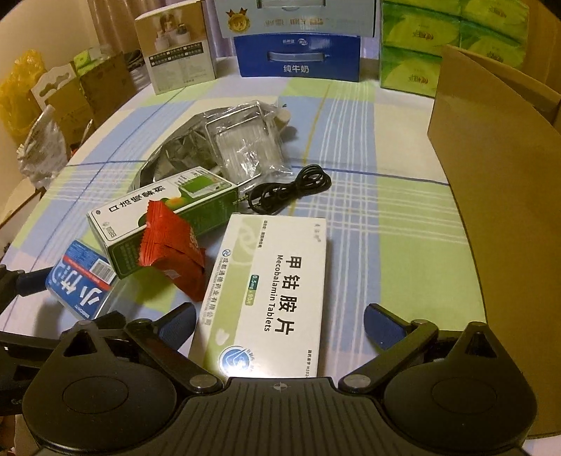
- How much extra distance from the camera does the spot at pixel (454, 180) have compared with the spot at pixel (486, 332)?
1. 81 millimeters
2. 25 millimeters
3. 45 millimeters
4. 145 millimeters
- 4
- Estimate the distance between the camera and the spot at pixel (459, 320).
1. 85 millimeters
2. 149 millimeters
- 2
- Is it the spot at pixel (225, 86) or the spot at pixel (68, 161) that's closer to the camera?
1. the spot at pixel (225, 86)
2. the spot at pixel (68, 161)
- 1
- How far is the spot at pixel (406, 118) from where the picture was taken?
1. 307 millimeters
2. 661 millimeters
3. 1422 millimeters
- 1
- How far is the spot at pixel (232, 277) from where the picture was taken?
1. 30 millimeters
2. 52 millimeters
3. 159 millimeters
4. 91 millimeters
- 3
